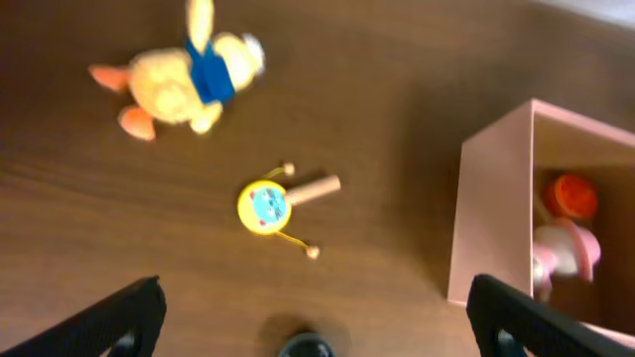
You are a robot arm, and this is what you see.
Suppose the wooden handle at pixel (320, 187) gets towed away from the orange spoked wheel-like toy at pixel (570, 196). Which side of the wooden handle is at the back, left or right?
right
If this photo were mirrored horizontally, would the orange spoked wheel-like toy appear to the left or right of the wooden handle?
left
